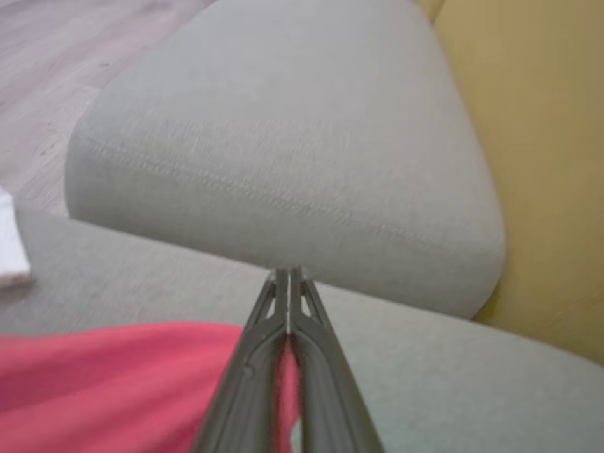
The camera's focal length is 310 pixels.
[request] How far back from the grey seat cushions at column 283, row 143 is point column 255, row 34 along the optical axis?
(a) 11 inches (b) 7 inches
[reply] (b) 7 inches
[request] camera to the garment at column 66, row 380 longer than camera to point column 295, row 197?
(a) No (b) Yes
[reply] (a) No
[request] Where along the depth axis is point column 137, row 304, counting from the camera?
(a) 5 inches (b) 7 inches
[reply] (b) 7 inches
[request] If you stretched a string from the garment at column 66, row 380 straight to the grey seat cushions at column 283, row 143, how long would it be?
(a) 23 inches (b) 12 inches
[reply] (b) 12 inches
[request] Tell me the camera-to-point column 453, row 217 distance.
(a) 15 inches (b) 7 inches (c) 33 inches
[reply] (a) 15 inches
